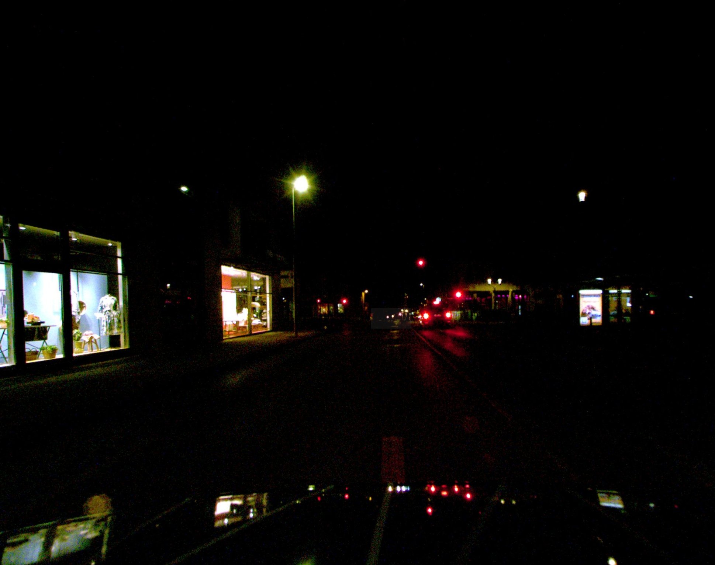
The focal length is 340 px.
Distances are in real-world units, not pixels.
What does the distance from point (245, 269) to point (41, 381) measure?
1112cm

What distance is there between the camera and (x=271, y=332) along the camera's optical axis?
2178 cm

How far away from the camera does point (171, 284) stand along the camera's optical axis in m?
15.3

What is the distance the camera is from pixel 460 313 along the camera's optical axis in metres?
39.6

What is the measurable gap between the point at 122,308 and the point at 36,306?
1845 millimetres

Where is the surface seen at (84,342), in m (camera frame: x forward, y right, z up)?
(9.88, -7.32, -1.68)

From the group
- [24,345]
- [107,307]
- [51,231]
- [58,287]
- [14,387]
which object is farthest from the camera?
[107,307]

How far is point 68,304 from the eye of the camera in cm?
933

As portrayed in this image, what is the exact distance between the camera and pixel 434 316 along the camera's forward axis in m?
23.1

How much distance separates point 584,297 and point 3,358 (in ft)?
70.9

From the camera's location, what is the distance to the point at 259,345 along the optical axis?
48.9 feet

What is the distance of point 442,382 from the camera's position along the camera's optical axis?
23.0 ft

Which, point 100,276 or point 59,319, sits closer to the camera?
point 59,319

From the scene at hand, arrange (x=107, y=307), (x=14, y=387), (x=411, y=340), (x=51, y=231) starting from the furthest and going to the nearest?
(x=411, y=340)
(x=107, y=307)
(x=51, y=231)
(x=14, y=387)

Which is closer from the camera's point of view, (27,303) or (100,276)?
(27,303)

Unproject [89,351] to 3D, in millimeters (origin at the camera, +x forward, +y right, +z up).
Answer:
(10175, -7425, -2009)

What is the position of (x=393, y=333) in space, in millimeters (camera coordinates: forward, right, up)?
(20868, 2425, -3291)

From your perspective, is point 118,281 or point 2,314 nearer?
point 2,314

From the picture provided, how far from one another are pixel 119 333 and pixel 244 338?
7515 mm

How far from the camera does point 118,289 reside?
12160 millimetres

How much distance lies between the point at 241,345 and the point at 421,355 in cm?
804

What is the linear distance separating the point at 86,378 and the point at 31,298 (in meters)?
2.70

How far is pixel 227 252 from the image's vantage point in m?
17.1
